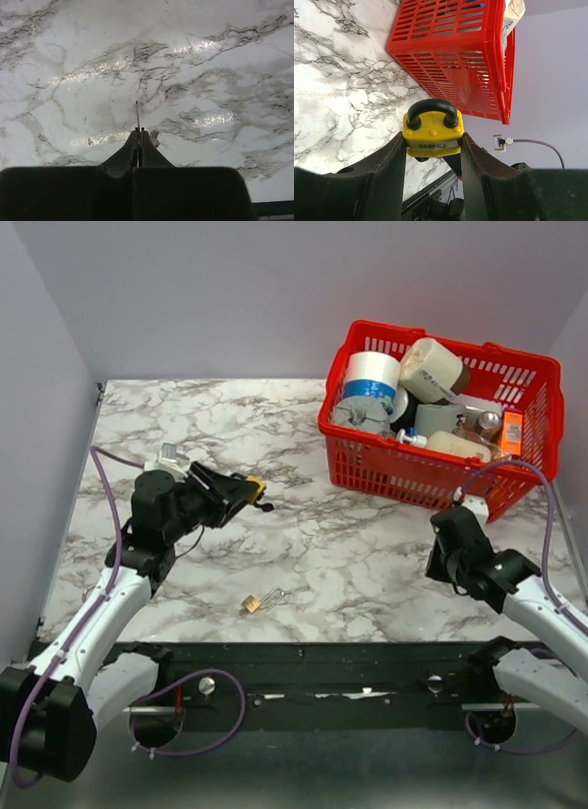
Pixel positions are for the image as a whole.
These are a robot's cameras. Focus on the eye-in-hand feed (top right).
Measured point to point, the yellow padlock at (433, 133) and point (470, 213) are 54 mm apart.
Along the camera's viewing axis, the yellow padlock at (433, 133) is 124 mm out.
The camera's distance to point (303, 96) comes out to 243 mm.
Between point (470, 213) and point (479, 182), the one that comes first in depth is point (479, 182).
The image puts point (303, 64) at a depth of 240 mm.
The distance from the camera to point (543, 36) is 756 mm.
Along the camera's viewing axis, point (497, 52) is 266 mm out.
